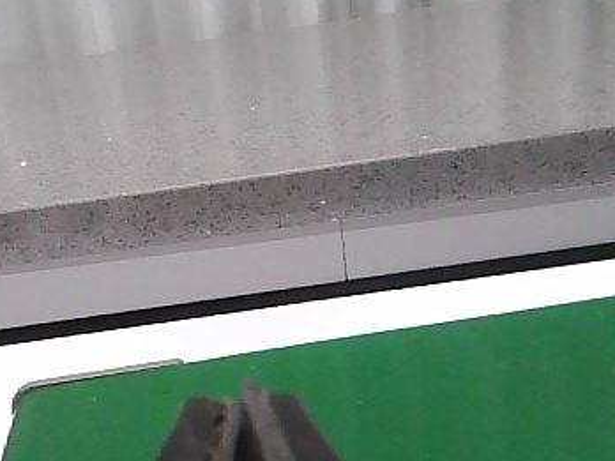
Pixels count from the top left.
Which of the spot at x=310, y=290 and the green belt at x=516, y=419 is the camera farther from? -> spot at x=310, y=290
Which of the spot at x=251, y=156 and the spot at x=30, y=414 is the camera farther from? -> spot at x=251, y=156
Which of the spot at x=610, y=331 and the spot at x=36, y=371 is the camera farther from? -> spot at x=36, y=371
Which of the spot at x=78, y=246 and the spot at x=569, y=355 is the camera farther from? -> spot at x=78, y=246
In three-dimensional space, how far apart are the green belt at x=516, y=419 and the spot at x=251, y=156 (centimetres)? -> 31.7
